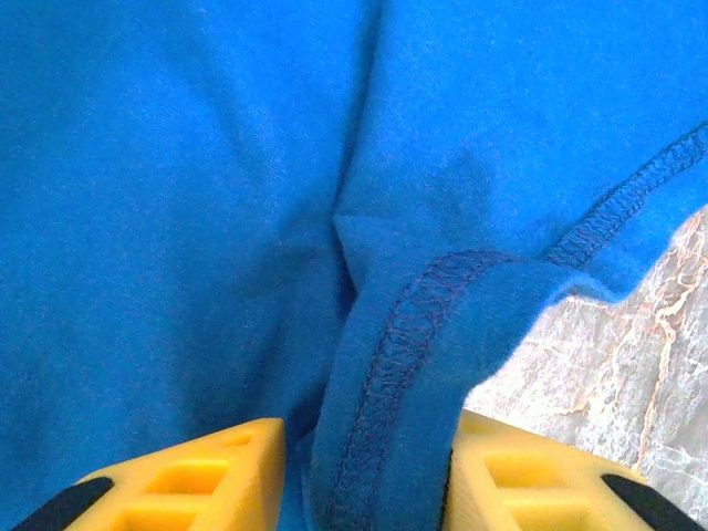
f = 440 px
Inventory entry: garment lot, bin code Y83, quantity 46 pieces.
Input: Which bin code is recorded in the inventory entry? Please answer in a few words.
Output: Bin code Y83
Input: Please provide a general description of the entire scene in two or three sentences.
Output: A piece of blue fabric with a stitched hem fills most of the view. Two yellow gripper fingers with dark tips are positioned on either side of a fold along its edge. A grey and white surface with brownish, vein-like markings is visible on the right.
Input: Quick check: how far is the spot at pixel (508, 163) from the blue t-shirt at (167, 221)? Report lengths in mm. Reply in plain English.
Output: A straight line from the spot at pixel (508, 163) to the blue t-shirt at (167, 221) would be 81 millimeters long.
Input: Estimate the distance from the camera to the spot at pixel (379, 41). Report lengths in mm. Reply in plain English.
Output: The spot at pixel (379, 41) lies at roughly 99 millimeters from the camera.
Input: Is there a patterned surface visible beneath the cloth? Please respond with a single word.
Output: Yes
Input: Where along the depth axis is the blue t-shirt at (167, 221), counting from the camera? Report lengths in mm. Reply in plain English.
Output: Seen from the camera, the blue t-shirt at (167, 221) lies at a depth of 95 millimeters.
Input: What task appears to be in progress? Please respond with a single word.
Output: Folding
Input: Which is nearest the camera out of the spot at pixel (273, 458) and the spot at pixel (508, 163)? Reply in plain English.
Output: From the camera's viewpoint, the closer of the spot at pixel (273, 458) and the spot at pixel (508, 163) is the spot at pixel (273, 458).
